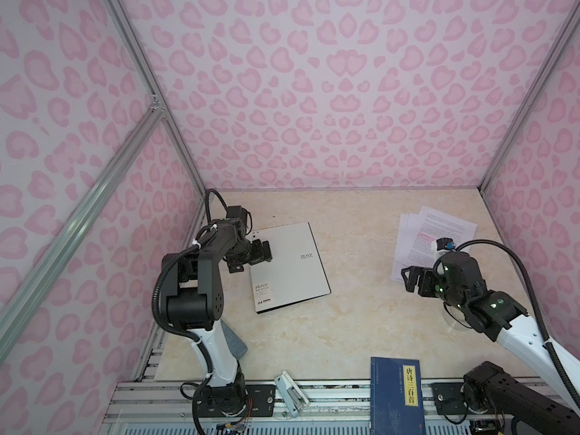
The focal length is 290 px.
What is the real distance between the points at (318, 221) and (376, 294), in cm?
35.2
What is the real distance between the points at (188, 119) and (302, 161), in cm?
42.4
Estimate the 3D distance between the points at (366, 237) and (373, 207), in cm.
16.0
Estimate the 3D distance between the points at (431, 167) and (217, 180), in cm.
88.0
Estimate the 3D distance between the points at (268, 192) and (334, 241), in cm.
37.3
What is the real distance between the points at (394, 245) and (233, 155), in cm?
69.0
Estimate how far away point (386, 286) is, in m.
0.958
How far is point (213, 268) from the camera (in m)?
0.527
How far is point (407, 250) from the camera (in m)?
1.040
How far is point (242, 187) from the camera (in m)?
1.258
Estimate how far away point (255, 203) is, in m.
1.176
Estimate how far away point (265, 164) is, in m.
1.159
